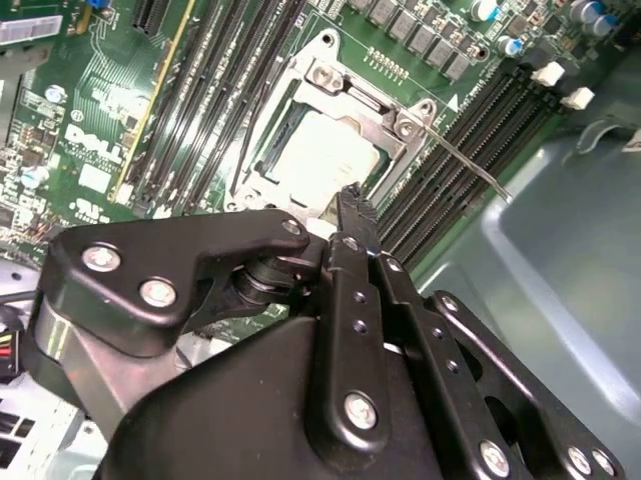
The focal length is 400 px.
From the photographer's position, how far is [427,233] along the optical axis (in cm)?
22.4

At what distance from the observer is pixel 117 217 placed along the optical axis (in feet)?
0.694

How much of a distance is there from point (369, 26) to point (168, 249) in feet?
0.452

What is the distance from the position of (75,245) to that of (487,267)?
0.184m

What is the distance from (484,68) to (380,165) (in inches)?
2.52

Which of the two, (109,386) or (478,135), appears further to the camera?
(478,135)

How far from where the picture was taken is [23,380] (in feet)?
0.783

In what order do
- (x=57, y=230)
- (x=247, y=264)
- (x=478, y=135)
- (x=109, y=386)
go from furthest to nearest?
(x=57, y=230) → (x=478, y=135) → (x=247, y=264) → (x=109, y=386)

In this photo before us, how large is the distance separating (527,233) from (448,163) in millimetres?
51

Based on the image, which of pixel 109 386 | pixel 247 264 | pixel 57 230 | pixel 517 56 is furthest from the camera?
pixel 57 230

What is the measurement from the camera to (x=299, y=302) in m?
0.113

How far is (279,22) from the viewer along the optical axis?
0.164 meters

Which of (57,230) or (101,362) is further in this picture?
(57,230)

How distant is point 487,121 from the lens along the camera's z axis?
7.49 inches

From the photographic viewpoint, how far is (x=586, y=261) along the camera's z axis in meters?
0.159

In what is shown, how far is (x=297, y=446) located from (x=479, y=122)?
0.581 ft

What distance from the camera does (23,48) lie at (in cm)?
13.1

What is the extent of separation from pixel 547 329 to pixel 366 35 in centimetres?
14.4

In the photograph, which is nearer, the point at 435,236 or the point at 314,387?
the point at 314,387

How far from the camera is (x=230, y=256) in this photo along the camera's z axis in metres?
0.092

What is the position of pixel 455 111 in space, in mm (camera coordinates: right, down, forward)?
(65, -61, 190)

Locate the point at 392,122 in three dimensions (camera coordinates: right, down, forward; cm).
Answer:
(3.5, -5.5, 18.9)

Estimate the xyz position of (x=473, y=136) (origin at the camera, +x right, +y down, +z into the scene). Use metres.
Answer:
(0.075, -0.050, 0.193)
